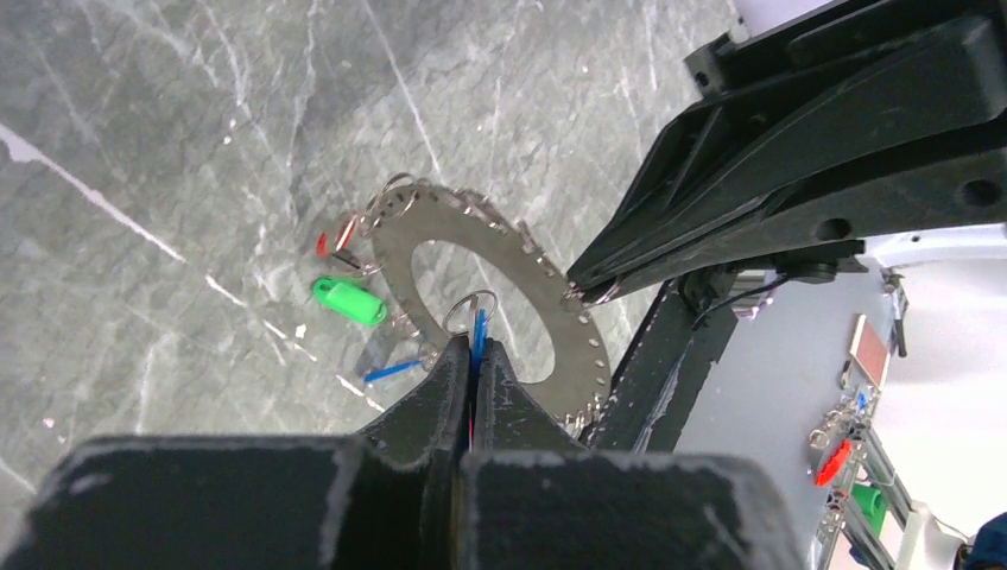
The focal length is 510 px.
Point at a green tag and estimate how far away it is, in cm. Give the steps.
Position in the image: (348, 301)
Edges: (314, 281), (385, 318)
Size in the image = √((385 - 314)² + (318 - 281)²) = 80 px
True size ≈ 5.1 cm
Distance = focal length × true size / size in the image = 510 × 5.1 / 80 = 32.5 cm
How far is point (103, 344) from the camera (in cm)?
26.7
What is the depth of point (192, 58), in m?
0.289
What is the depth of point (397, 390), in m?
0.363
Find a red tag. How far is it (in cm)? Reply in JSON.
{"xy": [323, 244], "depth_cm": 31.6}
